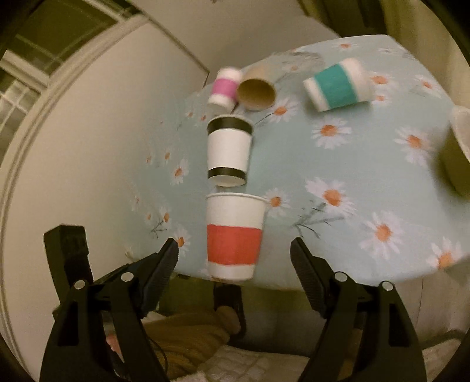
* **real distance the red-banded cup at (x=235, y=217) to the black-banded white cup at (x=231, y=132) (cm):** 12.4
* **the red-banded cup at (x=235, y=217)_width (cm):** 6.1
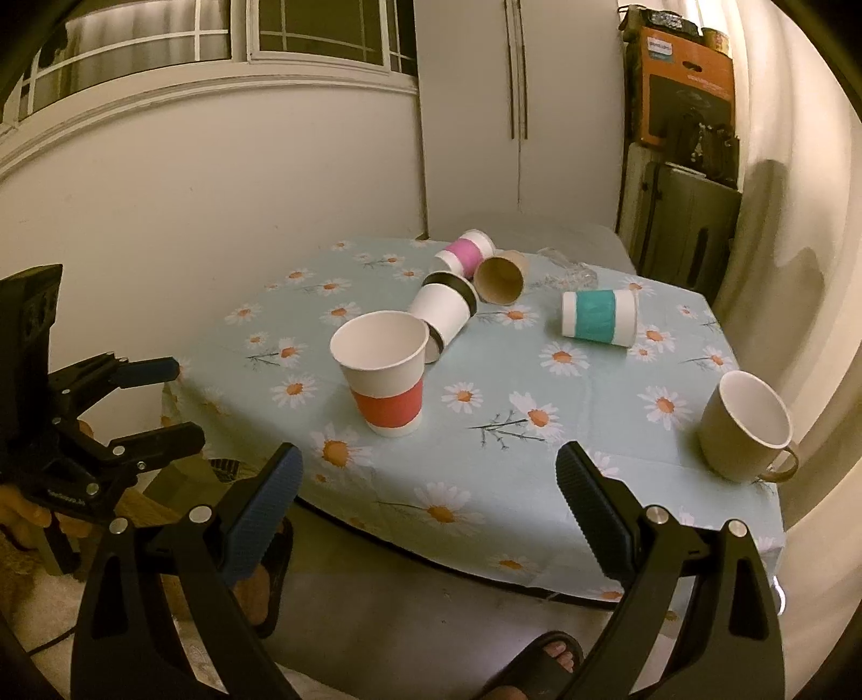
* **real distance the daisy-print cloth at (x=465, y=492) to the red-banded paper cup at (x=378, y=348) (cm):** 13.2
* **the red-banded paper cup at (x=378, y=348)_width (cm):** 6.1
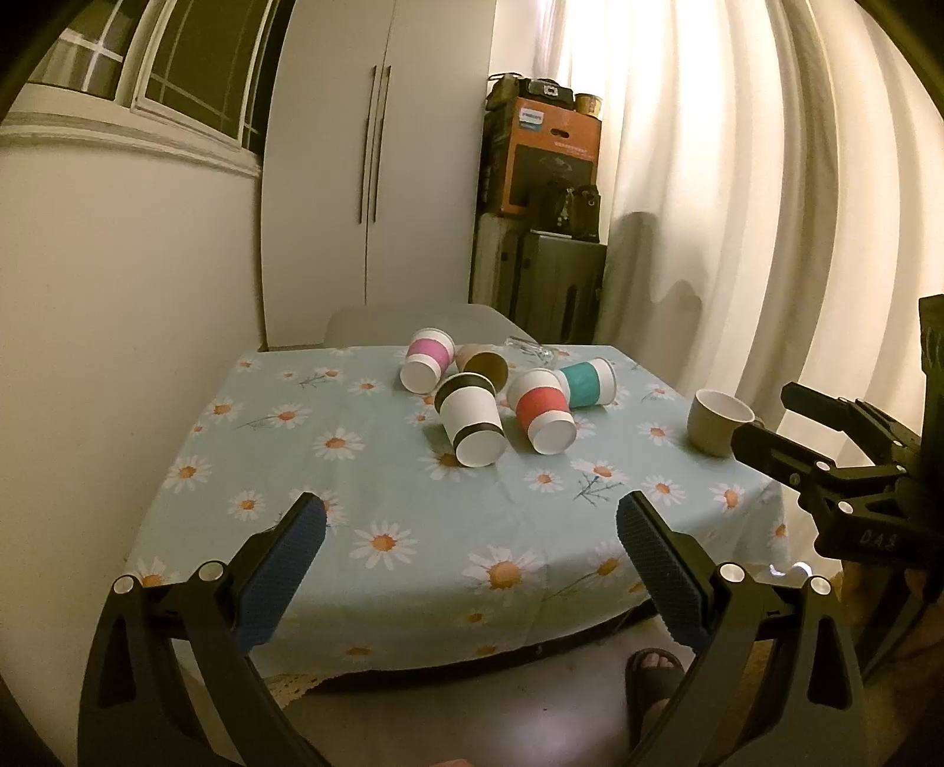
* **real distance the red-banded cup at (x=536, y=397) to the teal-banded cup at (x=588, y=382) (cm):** 11.4
